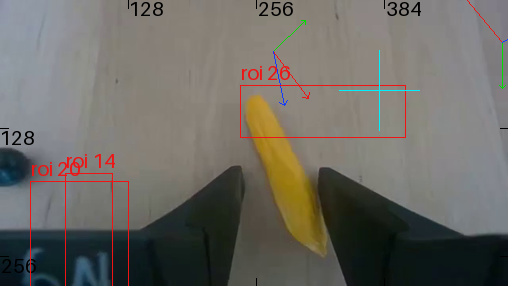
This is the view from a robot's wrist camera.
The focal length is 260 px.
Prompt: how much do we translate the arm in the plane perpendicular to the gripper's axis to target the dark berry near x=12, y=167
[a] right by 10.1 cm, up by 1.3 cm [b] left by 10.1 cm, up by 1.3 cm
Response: b

